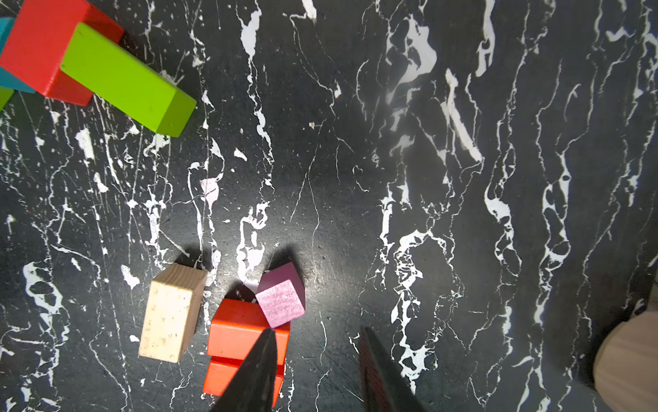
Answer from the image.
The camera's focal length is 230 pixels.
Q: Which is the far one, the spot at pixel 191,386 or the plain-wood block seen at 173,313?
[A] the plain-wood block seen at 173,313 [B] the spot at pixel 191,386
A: B
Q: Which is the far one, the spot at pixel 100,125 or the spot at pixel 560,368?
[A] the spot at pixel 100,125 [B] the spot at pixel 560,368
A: B
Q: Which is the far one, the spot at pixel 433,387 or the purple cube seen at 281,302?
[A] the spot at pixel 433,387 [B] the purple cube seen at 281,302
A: A
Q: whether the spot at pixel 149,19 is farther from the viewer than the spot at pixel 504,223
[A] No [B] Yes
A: A
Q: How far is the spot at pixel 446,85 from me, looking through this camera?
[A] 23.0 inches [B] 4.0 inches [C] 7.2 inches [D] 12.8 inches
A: C
